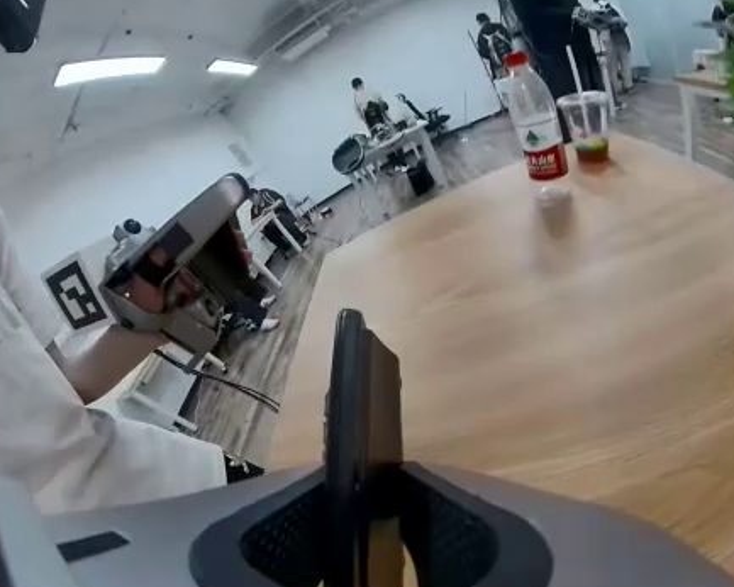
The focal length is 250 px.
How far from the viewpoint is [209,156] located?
3920 mm

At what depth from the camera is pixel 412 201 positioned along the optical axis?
122.27 inches

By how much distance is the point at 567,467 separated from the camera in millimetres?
134

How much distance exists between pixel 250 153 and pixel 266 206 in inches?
78.44

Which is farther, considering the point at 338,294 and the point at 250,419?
the point at 250,419

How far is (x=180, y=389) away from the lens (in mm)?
2517

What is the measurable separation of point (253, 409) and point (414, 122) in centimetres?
311.6

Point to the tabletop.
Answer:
(621, 331)

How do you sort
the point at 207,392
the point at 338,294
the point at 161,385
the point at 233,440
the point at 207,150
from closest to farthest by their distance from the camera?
1. the point at 338,294
2. the point at 233,440
3. the point at 161,385
4. the point at 207,392
5. the point at 207,150

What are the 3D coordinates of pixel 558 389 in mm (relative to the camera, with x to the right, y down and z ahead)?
(167, 77, 180)

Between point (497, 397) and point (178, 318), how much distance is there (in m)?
0.30

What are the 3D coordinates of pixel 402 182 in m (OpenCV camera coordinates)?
(0.526, -1.683, 3.799)

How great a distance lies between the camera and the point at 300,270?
3.51 meters

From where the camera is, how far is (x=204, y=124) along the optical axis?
3986 mm

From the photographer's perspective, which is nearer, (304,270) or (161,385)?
(161,385)

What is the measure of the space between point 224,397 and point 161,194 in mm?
2969

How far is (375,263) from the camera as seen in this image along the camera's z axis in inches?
20.70

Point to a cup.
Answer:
(590, 129)

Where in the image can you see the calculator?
(350, 450)

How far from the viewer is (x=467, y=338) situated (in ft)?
0.90

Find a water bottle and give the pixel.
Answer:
(538, 119)
